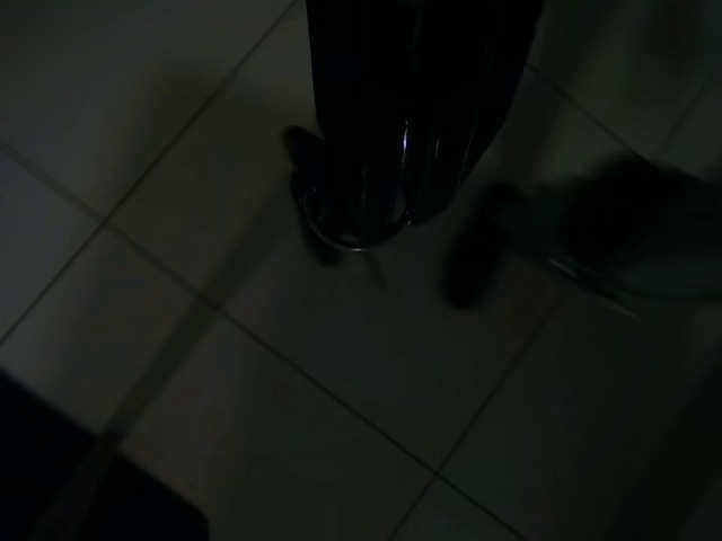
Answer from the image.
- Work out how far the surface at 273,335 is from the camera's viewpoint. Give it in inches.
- around 25.0 inches
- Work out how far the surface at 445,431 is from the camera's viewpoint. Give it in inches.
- around 25.9 inches
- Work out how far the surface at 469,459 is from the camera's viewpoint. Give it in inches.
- around 26.0 inches
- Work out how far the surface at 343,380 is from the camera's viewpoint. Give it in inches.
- around 25.3 inches
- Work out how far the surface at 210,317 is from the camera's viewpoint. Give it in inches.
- around 24.7 inches
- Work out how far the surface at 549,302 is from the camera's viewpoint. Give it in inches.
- around 26.4 inches
